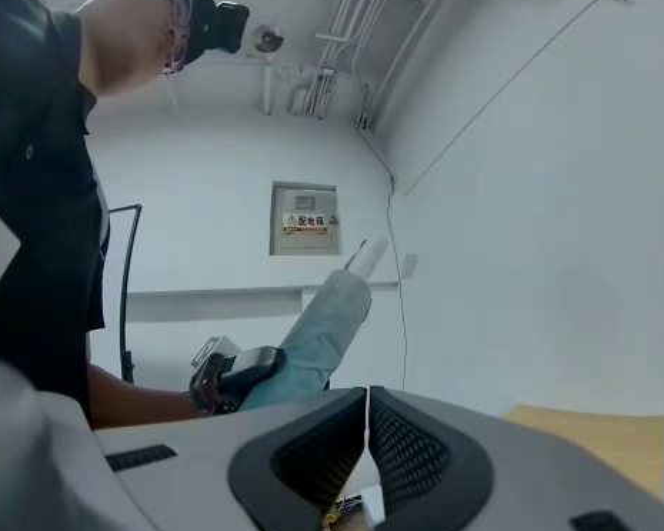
Query: Depth check: is the point at (560,340) in front of the point at (307,237) from the camera's point of view? Write 1 for yes and 0 for no.
Result: 1
Query: Which is the more faraway one, the point at (523,220) or the point at (376,293)?
Result: The point at (376,293)
Query: Along the viewing direction, how far away is the point at (330,358)?
Result: 195 millimeters
Query: What distance is the point at (537,339) from the camera at?
Result: 561 millimeters
